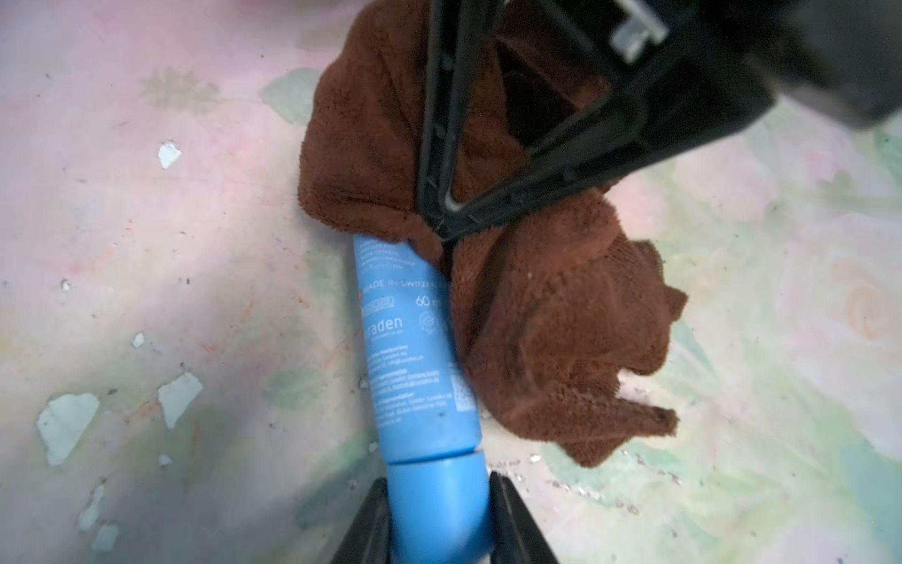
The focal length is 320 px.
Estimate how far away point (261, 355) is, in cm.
11.0
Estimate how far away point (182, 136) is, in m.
0.131
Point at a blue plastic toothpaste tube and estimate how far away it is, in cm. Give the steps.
Position in the image: (424, 402)
Opposite edges: (373, 404), (471, 391)
Size in the image = √((471 − 373)² + (404 − 391)²) = 99 px
True size ≈ 2.7 cm
Depth = focal length × true size ÷ size in the image = 320 × 2.7 ÷ 99 = 8.7 cm
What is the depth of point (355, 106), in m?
0.091
